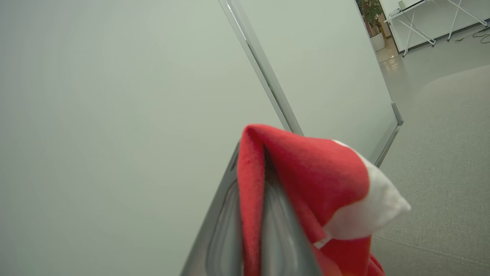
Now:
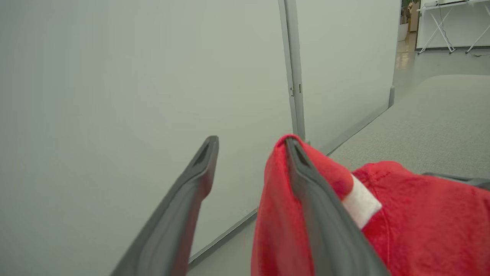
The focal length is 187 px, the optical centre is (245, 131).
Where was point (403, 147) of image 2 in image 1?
[429, 183]
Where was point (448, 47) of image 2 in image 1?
[428, 41]
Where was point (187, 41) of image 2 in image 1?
[193, 147]
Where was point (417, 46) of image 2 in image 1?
[399, 49]
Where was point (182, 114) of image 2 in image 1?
[203, 212]
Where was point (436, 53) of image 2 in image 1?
[420, 50]
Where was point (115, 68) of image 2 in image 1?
[137, 195]
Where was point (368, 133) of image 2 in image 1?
[388, 171]
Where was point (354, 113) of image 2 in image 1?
[366, 142]
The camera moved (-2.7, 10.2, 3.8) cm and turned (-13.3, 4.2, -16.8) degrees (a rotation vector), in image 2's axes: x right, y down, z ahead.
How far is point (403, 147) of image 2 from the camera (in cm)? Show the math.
Same point in image 1: (429, 183)
Lens distortion: too large to triangulate
Estimated depth ≈ 48.4 cm
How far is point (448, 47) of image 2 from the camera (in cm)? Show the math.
Same point in image 1: (428, 41)
Lens distortion: too large to triangulate
Estimated depth ≈ 279.5 cm
